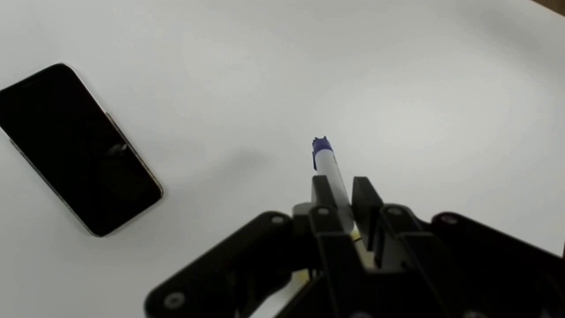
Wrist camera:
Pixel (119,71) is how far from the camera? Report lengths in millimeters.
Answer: 300mm from the camera.
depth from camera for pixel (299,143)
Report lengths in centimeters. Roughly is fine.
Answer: Its depth is about 39cm.
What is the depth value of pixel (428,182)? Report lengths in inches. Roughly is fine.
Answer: Pixel (428,182) sits about 19in away.
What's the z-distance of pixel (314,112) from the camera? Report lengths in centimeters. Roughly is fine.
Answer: The depth is 39cm.
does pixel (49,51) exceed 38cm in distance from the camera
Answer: nope
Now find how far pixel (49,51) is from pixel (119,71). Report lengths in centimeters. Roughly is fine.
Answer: Roughly 5cm.
